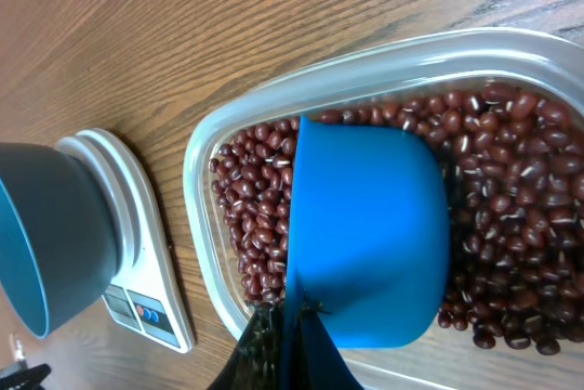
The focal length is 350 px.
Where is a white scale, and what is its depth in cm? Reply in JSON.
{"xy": [144, 304], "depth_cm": 34.5}
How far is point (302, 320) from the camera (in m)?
0.08
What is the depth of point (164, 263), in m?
0.31
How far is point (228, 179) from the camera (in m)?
0.15
